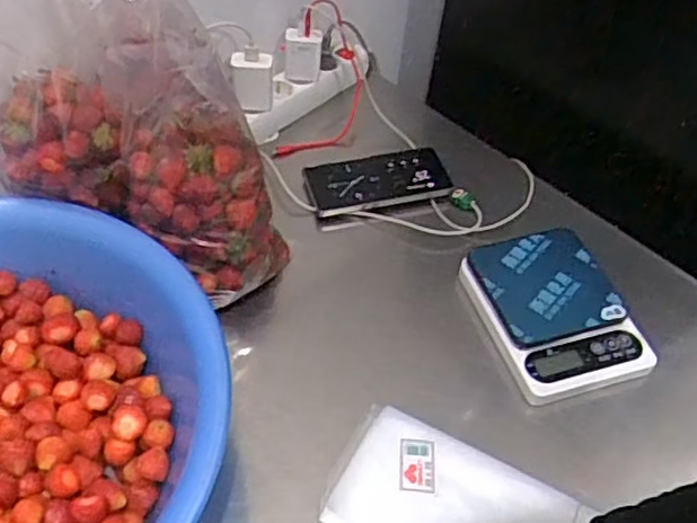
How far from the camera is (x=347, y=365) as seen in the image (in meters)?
0.715

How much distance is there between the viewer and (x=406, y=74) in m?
1.209

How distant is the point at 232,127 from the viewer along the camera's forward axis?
0.659m

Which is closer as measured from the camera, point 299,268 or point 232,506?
point 232,506

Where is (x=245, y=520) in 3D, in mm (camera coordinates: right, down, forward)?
(-85, 212, 588)

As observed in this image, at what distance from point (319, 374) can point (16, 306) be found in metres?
0.287

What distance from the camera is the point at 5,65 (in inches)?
25.09

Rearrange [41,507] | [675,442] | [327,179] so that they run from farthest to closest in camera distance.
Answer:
[327,179] → [675,442] → [41,507]

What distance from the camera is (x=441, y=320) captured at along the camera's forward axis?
0.760m

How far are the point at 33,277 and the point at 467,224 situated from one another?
18.20 inches

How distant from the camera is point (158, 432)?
572 millimetres

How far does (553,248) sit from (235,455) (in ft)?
1.292

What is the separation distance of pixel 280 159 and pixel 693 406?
521 mm

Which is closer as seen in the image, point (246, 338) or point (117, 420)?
point (117, 420)

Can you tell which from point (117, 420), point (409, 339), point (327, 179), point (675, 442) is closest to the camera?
point (117, 420)

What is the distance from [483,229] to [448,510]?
34.1cm

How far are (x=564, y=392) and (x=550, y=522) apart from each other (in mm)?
136

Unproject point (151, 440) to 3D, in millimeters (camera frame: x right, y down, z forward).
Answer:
(-156, 141, 565)

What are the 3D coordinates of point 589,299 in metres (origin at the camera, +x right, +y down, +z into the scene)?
(0.242, 0.038, 0.729)

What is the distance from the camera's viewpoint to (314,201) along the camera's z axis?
0.829 meters

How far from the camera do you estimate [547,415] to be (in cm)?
68.0

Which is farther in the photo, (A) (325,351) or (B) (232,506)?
(A) (325,351)

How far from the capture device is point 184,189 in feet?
2.076
